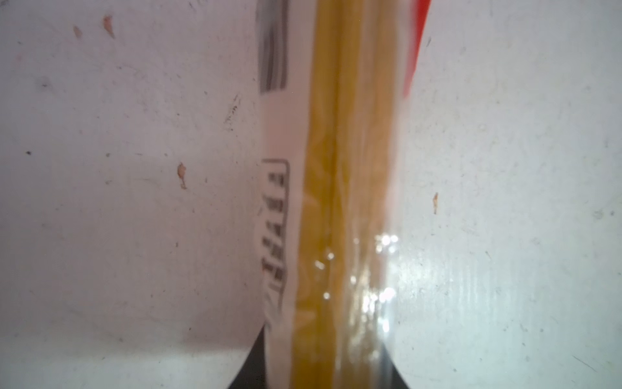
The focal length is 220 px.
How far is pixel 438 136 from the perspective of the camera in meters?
0.106

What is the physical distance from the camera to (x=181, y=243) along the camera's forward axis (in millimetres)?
100

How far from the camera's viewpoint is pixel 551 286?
120mm

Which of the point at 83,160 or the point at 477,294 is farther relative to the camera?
the point at 477,294

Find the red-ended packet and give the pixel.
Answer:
(342, 202)

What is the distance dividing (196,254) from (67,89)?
0.084m

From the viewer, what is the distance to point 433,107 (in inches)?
4.11

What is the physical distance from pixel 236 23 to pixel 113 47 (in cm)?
5.2

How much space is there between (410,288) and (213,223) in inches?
4.03

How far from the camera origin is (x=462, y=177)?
0.358 feet

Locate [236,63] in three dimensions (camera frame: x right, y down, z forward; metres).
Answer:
(-0.033, -0.052, 0.096)

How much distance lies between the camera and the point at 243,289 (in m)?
0.105

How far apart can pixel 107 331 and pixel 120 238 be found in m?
0.042

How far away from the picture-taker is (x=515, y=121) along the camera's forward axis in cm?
10.9

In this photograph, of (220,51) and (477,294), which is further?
(477,294)

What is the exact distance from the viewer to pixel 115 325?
10.1cm

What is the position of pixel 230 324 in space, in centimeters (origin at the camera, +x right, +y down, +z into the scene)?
(-4.0, 6.1, 10.6)

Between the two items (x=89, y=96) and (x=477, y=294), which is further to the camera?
(x=477, y=294)
